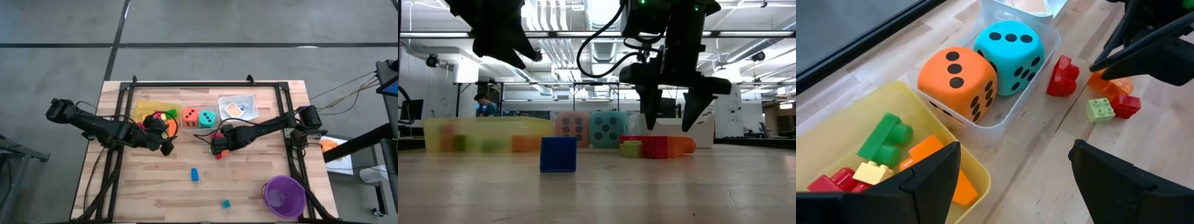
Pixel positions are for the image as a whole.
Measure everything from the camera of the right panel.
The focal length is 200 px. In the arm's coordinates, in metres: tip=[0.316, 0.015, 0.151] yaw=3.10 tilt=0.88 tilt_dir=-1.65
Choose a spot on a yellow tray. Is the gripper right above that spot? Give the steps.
Yellow tray: pixel (833, 134)
Going straight down, the gripper lands at: (999, 196)
Error right in the picture ≈ -0.209 m
Error up in the picture ≈ 0.065 m
Picture right, in the arm's axes = (cos(yaw), sin(yaw)) = (cos(3.10), sin(3.10)) = (-0.999, 0.042)
Picture up, in the arm's axes = (-sin(yaw), cos(yaw)) = (-0.042, -0.999)
Move = error right × picture right + error up × picture up = -0.209 × (-0.999, 0.042) + 0.065 × (-0.042, -0.999) = (0.206, -0.074) m
New position = tip + move = (0.316, 0.015) + (0.206, -0.074) = (0.522, -0.059) m
Distance to move = √(0.206² + (-0.074)²) = 0.219 m
Lined up (within 0.02 m)? 0.219 ≥ 0.02, so no
